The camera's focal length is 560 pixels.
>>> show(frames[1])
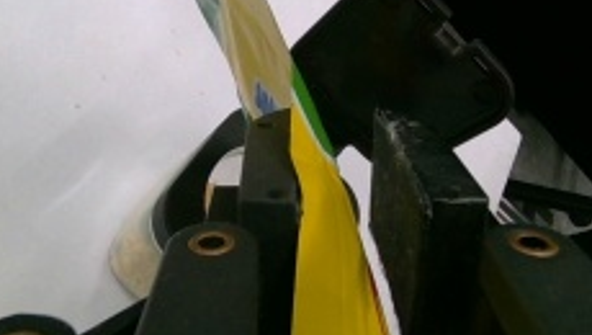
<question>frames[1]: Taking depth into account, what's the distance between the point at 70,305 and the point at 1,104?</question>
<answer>10.0 centimeters</answer>
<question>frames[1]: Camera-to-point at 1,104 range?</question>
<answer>25.8 centimeters</answer>
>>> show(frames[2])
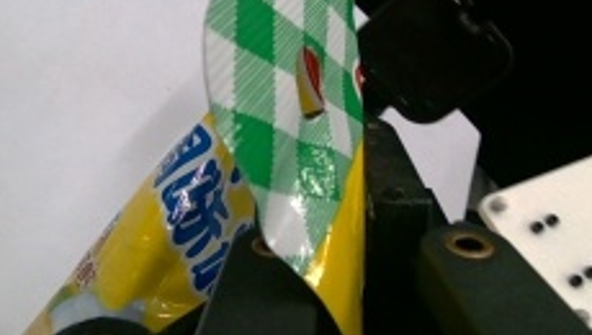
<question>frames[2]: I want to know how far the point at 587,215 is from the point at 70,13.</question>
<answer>29.2 centimeters</answer>
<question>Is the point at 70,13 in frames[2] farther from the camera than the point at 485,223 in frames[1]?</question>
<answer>Yes</answer>
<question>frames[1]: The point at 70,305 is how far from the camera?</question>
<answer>24.7 centimeters</answer>
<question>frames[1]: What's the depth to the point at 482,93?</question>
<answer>20.1 centimeters</answer>
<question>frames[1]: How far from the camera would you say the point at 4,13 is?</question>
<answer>27.2 centimeters</answer>
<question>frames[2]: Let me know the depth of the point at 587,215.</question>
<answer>20.7 centimeters</answer>
